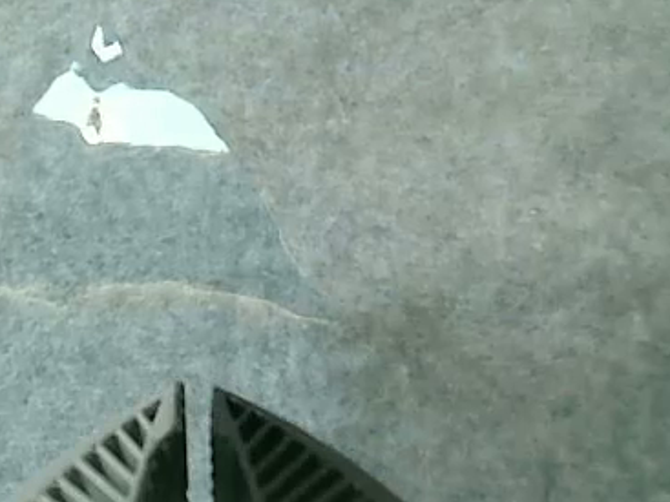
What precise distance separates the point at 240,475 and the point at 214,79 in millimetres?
111

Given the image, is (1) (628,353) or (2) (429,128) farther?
(2) (429,128)

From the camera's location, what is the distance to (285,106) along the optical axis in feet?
0.627

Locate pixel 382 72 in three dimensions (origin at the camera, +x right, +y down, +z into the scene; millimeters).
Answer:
(10, -40, 189)

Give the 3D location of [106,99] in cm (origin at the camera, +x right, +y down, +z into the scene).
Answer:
(-5.6, -3.8, 20.1)

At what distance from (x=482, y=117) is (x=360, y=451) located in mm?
75

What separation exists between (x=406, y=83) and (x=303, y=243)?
0.043m

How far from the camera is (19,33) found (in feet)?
0.694

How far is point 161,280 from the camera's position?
18.4 centimetres

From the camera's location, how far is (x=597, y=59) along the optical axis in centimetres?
18.1

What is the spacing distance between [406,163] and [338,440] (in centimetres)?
6.1

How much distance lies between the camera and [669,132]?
0.572 ft

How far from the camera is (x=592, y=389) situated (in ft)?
0.532

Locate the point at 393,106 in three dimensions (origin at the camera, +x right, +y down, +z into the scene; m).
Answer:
(0.013, -0.032, 0.186)

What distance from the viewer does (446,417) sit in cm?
16.5

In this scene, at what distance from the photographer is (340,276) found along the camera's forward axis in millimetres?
177

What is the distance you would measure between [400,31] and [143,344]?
0.091 metres

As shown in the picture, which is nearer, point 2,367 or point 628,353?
point 628,353

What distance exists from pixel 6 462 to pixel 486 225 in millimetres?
117

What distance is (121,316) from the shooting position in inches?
7.22

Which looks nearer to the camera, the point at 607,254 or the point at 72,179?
the point at 607,254
